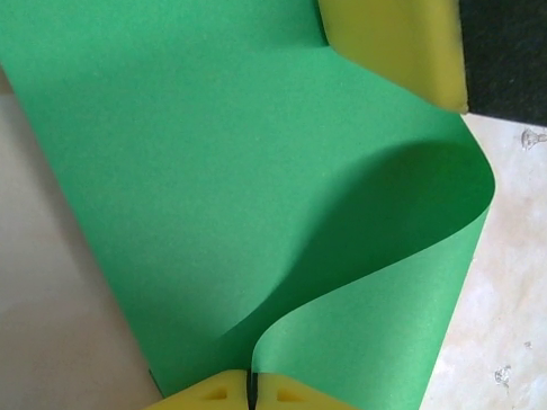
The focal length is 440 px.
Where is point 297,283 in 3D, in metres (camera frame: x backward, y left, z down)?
(-0.098, -0.005, 0.017)

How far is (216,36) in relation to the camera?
0.09m

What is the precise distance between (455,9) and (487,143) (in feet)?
0.26

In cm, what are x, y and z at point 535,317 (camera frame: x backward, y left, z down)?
(-15.7, -9.2, 3.9)

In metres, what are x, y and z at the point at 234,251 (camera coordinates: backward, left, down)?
(-0.090, 0.008, 0.010)

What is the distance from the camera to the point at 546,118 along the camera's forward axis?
69 millimetres

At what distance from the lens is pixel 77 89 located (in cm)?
7.3

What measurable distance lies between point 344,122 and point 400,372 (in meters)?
0.06

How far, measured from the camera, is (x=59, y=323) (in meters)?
0.07

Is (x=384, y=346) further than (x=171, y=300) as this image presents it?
Yes

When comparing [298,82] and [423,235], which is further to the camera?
[423,235]

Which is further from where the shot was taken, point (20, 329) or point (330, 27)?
point (330, 27)

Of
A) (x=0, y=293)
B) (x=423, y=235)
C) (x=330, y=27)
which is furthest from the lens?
(x=423, y=235)

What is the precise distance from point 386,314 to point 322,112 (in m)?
0.05

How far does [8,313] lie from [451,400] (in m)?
0.13

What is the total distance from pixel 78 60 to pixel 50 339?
4.8 cm

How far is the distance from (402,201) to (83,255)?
0.08m

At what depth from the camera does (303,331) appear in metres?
0.10

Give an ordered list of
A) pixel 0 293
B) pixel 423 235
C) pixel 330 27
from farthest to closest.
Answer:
pixel 423 235 → pixel 330 27 → pixel 0 293

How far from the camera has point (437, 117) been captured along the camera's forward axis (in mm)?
118

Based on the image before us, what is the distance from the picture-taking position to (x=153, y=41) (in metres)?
0.08

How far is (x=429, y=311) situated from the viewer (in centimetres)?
11.5

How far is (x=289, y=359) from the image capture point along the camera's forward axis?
95 mm
